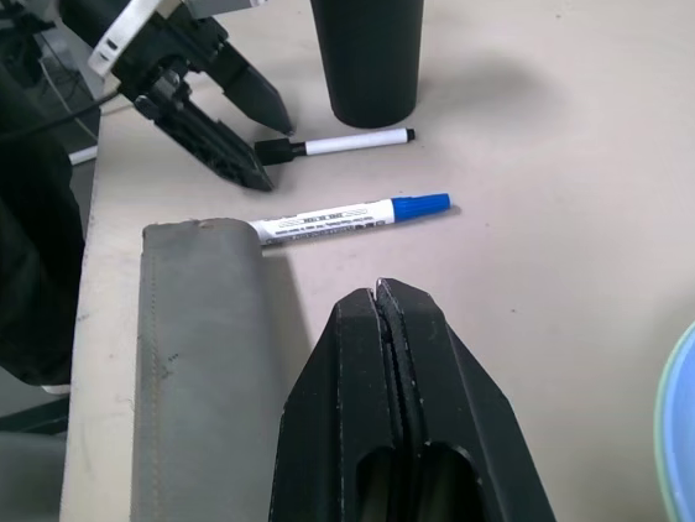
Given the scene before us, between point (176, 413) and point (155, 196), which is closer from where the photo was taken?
point (176, 413)

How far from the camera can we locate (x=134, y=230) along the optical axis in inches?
11.04

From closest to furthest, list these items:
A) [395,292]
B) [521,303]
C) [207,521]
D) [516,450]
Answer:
1. [516,450]
2. [395,292]
3. [207,521]
4. [521,303]

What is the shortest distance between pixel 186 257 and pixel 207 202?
2.99 inches

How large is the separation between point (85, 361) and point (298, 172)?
0.156 m

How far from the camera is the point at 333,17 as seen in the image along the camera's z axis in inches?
10.59

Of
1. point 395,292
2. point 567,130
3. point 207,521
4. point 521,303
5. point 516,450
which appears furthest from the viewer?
point 567,130

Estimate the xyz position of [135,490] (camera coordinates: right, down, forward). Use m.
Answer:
(-0.073, 0.079, 0.161)

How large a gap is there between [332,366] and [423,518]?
0.024 meters

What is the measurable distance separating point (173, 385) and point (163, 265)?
0.061 meters

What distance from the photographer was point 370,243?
253 millimetres

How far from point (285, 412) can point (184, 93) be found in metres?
0.232

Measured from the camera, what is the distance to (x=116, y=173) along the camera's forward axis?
1.046ft

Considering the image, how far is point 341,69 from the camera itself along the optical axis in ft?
0.968

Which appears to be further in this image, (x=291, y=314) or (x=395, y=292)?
(x=291, y=314)

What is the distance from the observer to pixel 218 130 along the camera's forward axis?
26.4cm

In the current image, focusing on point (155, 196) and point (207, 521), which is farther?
point (155, 196)

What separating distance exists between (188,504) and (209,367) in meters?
0.050

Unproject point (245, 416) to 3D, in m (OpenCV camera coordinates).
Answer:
(-0.038, 0.057, 0.176)

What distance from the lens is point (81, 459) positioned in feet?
0.624

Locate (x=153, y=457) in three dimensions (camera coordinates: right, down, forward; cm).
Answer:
(-6.9, 7.0, 16.7)

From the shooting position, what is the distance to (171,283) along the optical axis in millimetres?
213

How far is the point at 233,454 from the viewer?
167 millimetres
